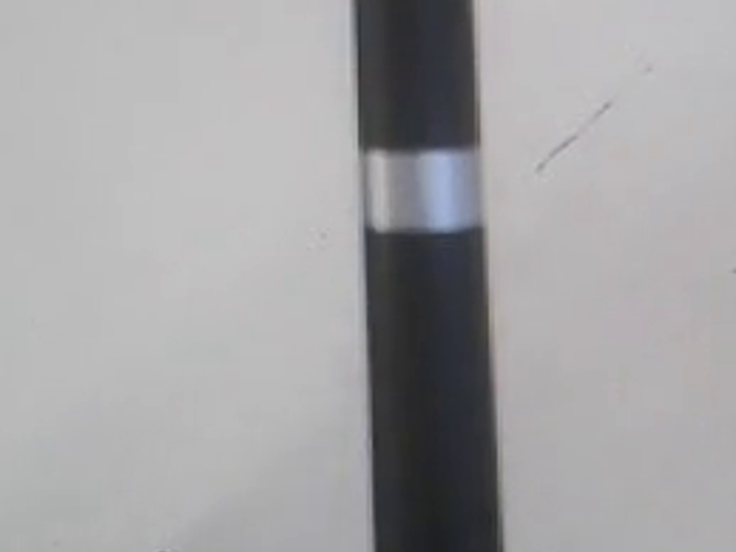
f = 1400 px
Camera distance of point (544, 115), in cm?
Point (544, 115) sits about 39.8 centimeters away.
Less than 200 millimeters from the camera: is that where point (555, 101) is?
no
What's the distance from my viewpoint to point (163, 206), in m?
About 0.476 meters from the camera.
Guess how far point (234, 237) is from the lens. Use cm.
Point (234, 237) sits about 44.0 centimeters away.
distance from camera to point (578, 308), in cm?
Roughly 33.9 centimeters from the viewpoint.
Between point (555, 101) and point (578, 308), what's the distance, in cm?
roughly 8.3 centimeters
